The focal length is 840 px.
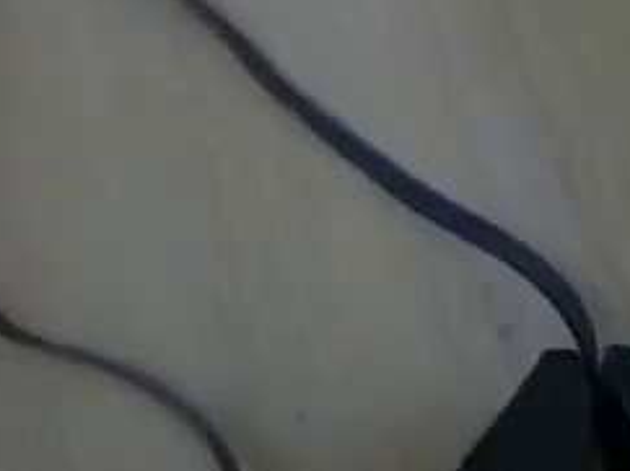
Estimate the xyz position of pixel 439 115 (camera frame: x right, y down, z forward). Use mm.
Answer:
(16, -15, 105)

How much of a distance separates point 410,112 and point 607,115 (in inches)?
0.98

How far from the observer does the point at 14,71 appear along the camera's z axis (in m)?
0.134

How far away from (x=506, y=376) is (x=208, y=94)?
56 millimetres

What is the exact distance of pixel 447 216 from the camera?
0.104 meters

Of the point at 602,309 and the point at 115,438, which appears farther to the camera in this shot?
the point at 115,438

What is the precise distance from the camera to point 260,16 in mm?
118

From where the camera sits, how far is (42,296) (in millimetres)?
128

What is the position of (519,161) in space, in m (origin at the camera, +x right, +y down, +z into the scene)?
(0.025, -0.009, 0.100)

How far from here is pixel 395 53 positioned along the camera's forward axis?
0.357 ft

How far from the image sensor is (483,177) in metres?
0.102

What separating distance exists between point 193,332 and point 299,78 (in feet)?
0.119

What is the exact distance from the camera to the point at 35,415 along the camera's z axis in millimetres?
126

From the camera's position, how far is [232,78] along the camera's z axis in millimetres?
120

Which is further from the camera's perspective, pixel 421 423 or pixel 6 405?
pixel 6 405

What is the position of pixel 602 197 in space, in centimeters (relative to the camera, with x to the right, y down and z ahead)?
(3.4, -0.5, 9.6)

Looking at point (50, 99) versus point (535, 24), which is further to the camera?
point (50, 99)

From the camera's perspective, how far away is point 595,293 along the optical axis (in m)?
0.095

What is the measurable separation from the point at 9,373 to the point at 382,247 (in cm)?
5.8
